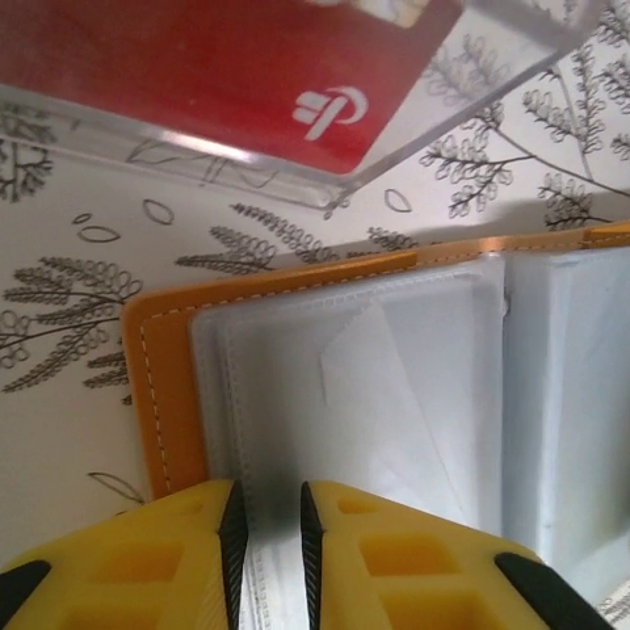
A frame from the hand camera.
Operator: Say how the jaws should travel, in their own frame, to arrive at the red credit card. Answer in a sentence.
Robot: Reaching the red credit card means the fingers travel 0.1 in right, 2.8 in up and 0.3 in forward.
